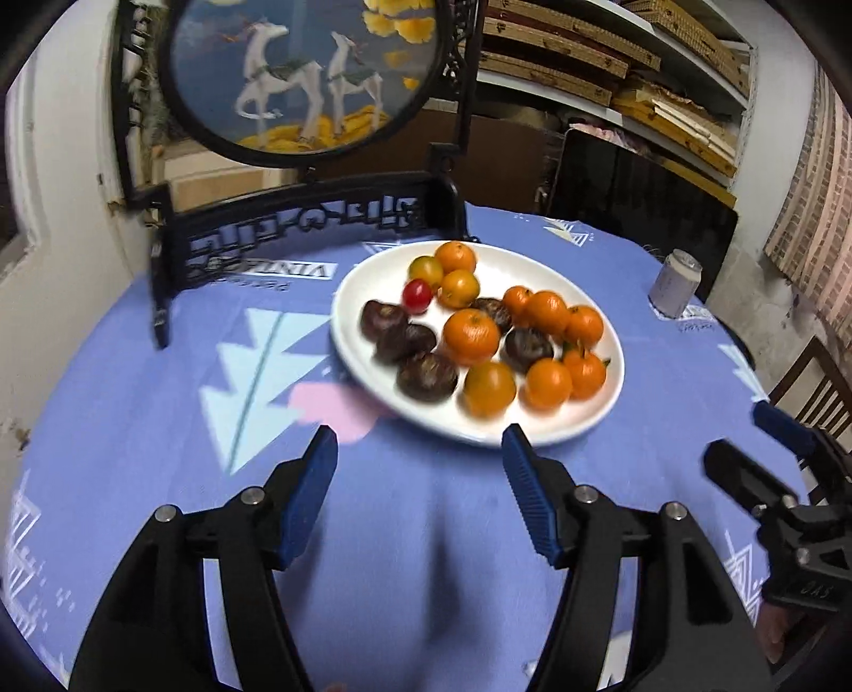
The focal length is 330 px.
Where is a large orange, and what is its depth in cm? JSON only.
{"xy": [472, 335], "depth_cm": 24.3}
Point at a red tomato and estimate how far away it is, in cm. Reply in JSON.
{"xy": [415, 294], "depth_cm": 28.6}
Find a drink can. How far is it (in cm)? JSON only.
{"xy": [679, 279], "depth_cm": 34.8}
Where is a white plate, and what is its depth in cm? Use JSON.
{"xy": [379, 277], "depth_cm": 31.2}
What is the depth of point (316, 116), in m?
0.257
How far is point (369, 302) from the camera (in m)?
0.268
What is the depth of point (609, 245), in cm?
52.6
